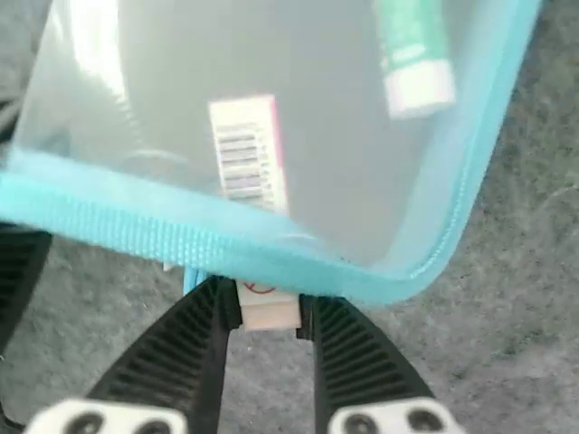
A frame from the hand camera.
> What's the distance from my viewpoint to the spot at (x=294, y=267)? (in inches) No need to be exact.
5
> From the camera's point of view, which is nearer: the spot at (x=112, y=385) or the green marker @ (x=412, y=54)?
spot at (x=112, y=385)
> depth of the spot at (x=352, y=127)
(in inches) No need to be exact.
7
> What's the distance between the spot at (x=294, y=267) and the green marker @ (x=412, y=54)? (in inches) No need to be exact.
5
